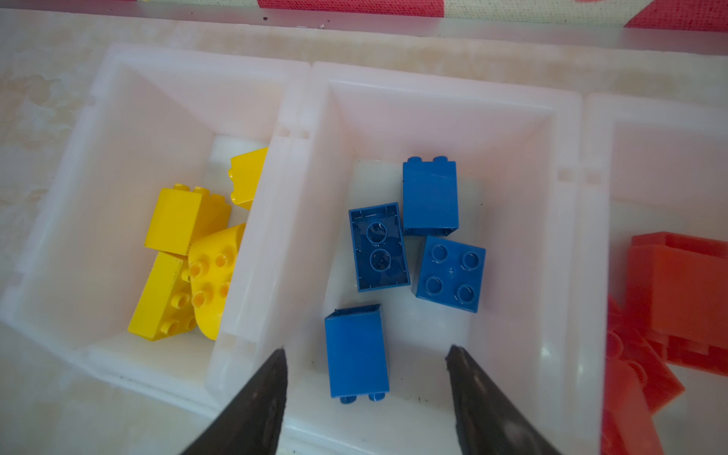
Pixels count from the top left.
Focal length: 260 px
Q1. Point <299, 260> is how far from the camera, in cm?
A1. 12.2 centimetres.

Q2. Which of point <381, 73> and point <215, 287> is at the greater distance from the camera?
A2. Point <215, 287>.

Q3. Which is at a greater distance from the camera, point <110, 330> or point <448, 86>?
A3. Point <110, 330>.

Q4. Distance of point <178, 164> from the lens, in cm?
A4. 18.3 centimetres.

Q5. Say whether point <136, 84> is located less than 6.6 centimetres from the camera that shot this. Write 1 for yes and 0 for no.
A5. 0

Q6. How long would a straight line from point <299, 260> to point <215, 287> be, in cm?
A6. 6.5 centimetres.

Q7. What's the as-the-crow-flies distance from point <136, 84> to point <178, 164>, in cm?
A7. 5.2 centimetres.

